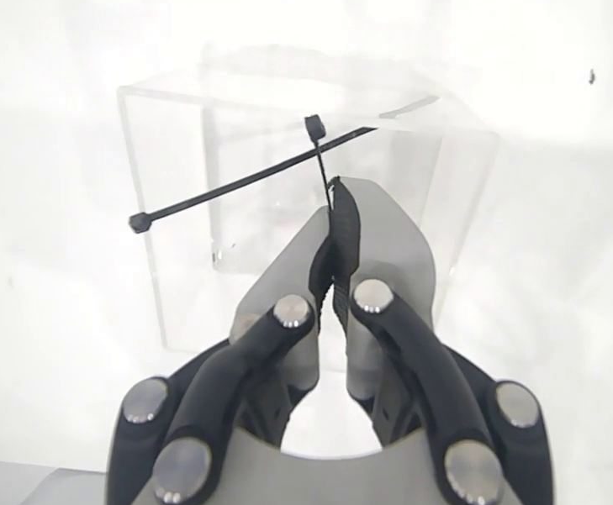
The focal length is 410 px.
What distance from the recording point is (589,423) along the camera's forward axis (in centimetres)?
20.6

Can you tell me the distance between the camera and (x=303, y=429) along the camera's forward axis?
0.794 ft

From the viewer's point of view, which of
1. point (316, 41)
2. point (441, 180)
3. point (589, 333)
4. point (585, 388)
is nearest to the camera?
point (316, 41)

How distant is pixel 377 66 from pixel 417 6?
0.82 inches

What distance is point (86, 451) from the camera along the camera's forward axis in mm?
288

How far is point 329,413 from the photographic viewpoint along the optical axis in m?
0.230

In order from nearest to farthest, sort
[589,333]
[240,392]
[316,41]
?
1. [240,392]
2. [316,41]
3. [589,333]

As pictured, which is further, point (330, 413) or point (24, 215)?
point (330, 413)

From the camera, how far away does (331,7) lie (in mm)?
107

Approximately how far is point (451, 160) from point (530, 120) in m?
0.029

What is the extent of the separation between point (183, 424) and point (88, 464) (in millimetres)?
291

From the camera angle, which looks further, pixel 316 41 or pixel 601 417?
pixel 601 417

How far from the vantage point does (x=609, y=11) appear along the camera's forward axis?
96 millimetres

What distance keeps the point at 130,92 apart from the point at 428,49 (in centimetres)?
10.3

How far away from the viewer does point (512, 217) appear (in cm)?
14.0

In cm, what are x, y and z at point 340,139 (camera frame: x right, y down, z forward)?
(1.3, -3.8, 12.2)

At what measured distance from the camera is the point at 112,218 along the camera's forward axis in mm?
168

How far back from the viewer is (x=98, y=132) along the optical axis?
14.4 centimetres

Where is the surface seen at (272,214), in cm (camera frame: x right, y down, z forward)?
(-1.1, -1.7, 15.5)

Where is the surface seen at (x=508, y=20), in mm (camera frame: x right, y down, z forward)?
(62, -70, 102)

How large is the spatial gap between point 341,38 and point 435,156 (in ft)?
0.171

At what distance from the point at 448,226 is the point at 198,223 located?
0.103 metres

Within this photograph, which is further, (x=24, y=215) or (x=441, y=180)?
(x=24, y=215)
